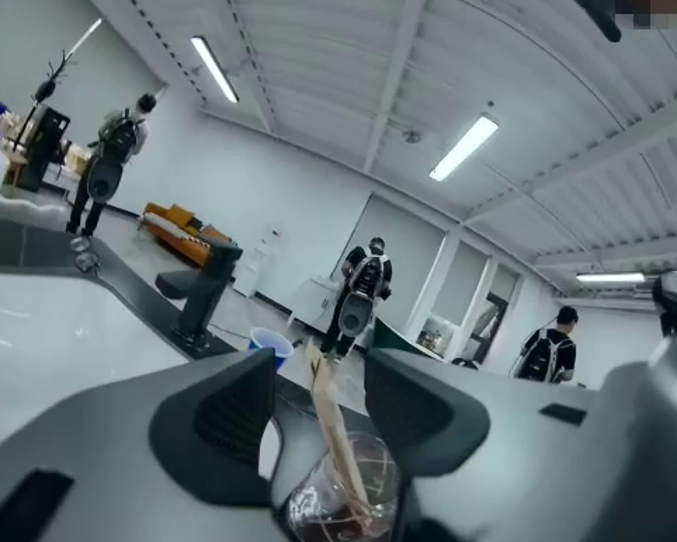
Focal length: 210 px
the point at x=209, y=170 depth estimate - 128.2 inches
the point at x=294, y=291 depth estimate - 133.0 inches
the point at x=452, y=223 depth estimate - 140.4 inches
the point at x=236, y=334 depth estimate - 72.3 inches
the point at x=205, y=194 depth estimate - 128.3 inches
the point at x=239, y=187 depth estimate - 130.3 inches
